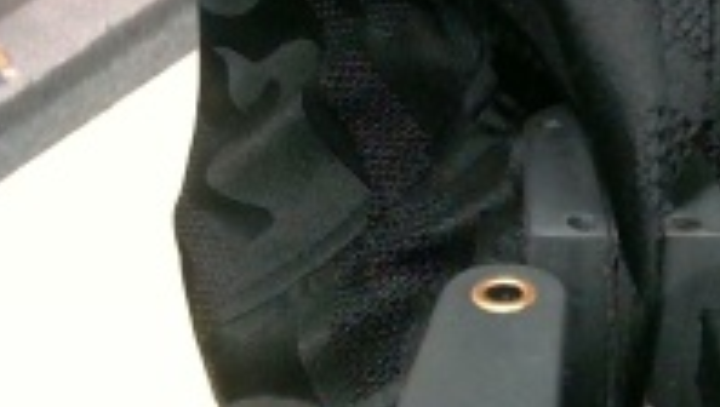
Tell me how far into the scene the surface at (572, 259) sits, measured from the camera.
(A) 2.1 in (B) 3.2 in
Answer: (B) 3.2 in
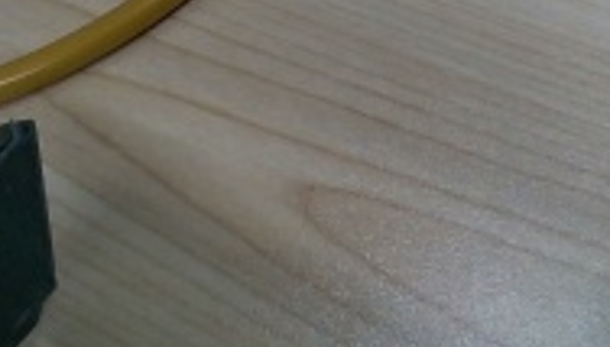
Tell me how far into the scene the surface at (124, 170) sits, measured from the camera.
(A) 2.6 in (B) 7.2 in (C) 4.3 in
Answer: (C) 4.3 in
